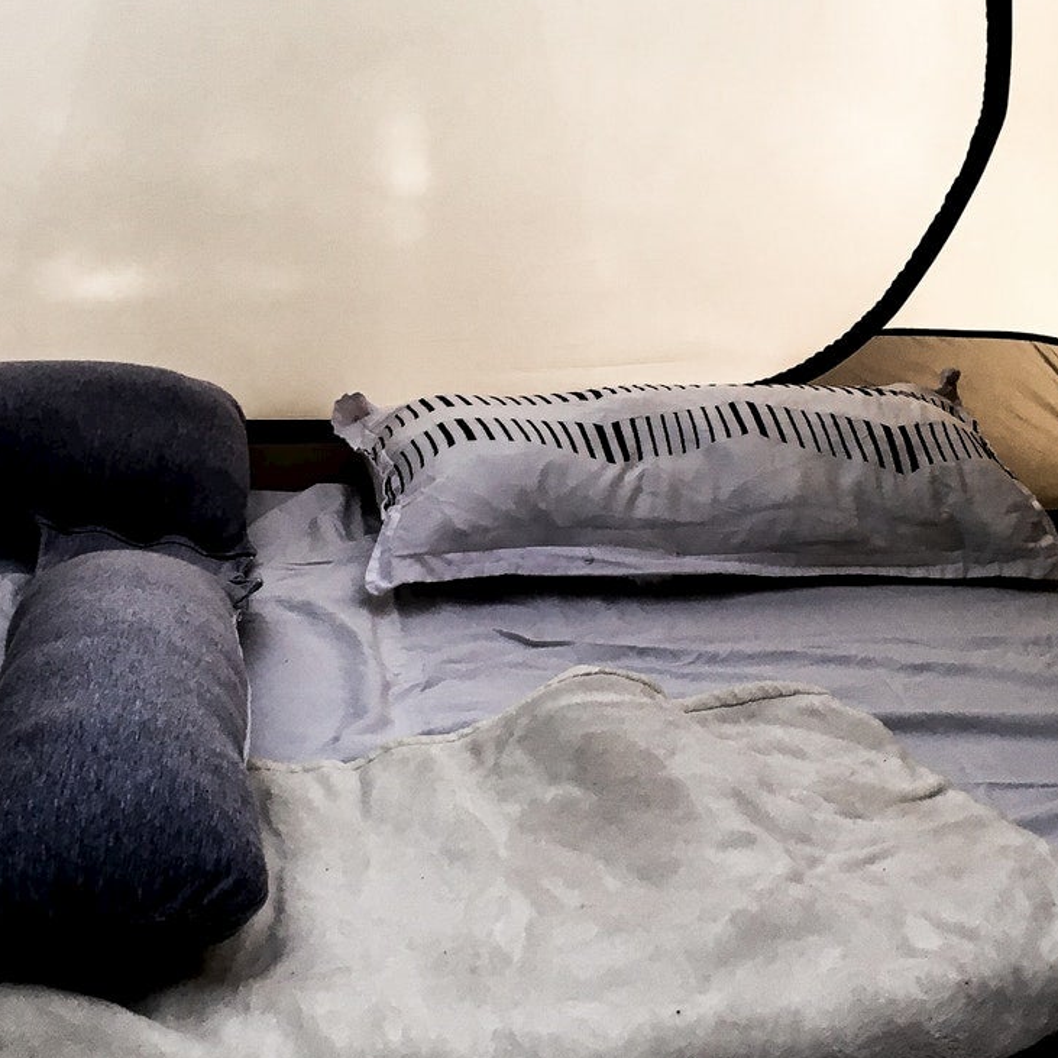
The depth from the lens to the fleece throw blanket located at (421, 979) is 141 centimeters.
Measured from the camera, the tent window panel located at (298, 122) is 237 centimeters away.
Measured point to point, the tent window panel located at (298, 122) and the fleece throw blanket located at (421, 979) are 122 centimeters apart.
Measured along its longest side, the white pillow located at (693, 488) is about 68 centimeters.
